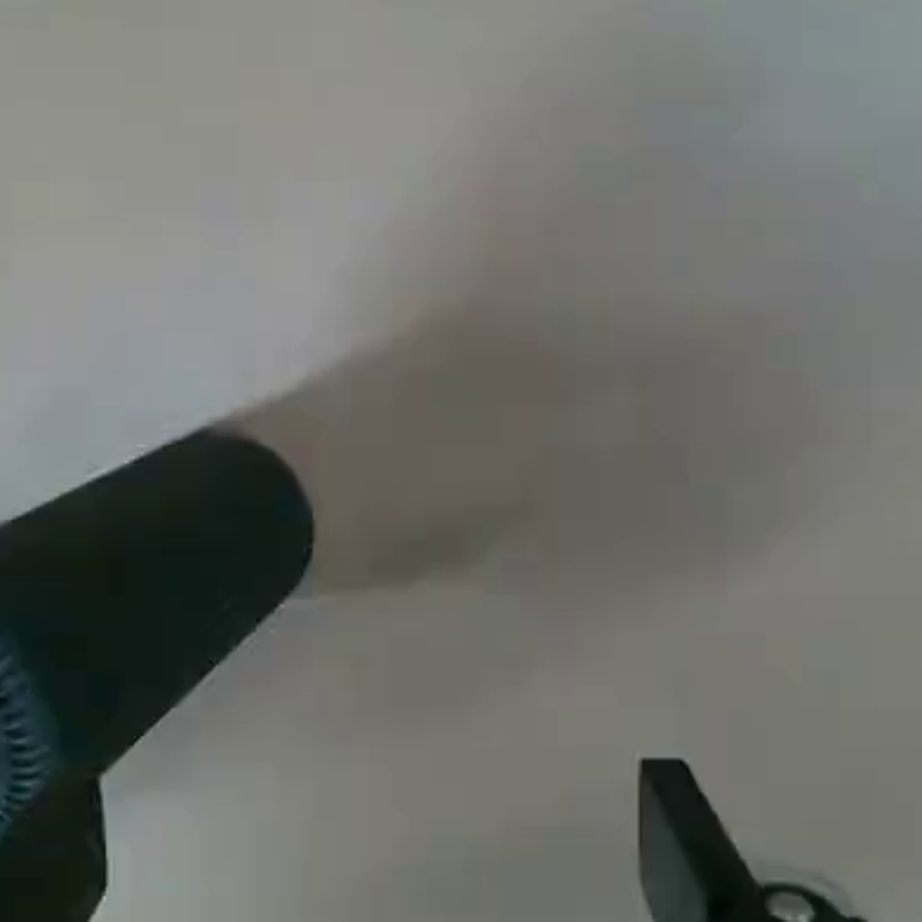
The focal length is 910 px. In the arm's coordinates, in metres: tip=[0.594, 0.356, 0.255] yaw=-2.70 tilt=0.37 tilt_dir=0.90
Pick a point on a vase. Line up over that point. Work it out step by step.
Vase: pixel (118, 589)
Going straight down, the gripper lands at: (597, 433)
Error right in the picture: about -0.136 m
Error up in the picture: about -0.030 m
Picture right, in the arm's axes = (cos(yaw), sin(yaw)) = (cos(-2.70), sin(-2.70)) = (-0.904, -0.427)
Picture up, in the arm's axes = (-sin(yaw), cos(yaw)) = (0.427, -0.904)
Move = error right * picture right + error up * picture up = -0.136 * (-0.904, -0.427) + (-0.030) * (0.427, -0.904) = (0.110, 0.085) m
Goal = tip + move = (0.594, 0.356) + (0.110, 0.085) = (0.704, 0.441) m
Length of the move = sqrt(0.110^2 + 0.085^2) = 0.139 m
Lined up before the move (within 0.02 m)? 0.139 >= 0.02, so no
